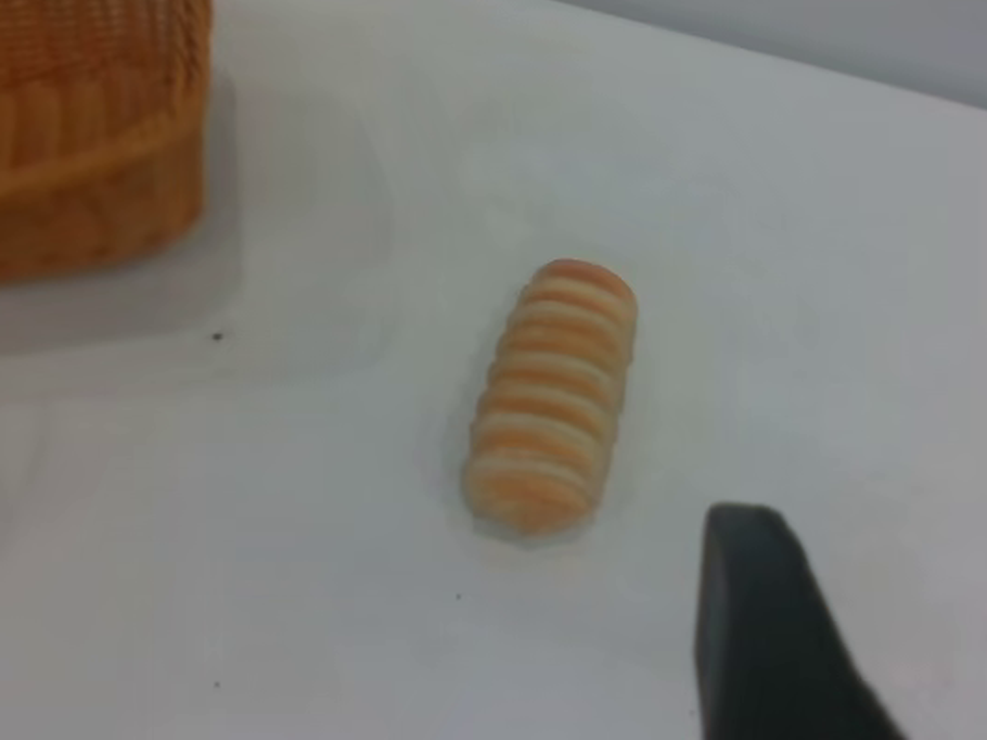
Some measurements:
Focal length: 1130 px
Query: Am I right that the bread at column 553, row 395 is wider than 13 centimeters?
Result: No
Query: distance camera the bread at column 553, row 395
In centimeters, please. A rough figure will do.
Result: That's 50 centimeters.
